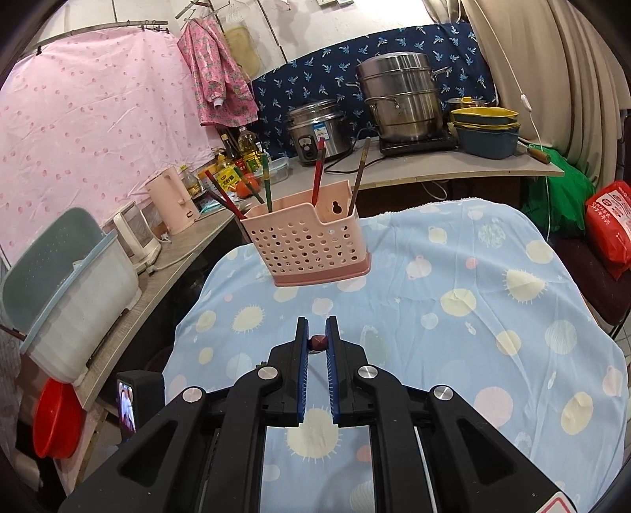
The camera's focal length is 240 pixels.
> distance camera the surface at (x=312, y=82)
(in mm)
It's 937 millimetres away.
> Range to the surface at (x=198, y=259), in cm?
The depth is 78.7 centimetres.
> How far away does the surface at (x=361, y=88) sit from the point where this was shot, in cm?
Roughly 68.9 centimetres from the viewpoint.
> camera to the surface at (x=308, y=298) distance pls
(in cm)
Looks like 40.2 centimetres.
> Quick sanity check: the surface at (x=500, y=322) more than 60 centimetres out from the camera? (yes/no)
No
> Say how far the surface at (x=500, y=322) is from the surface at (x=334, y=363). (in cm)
About 26.4 centimetres, straight-line.
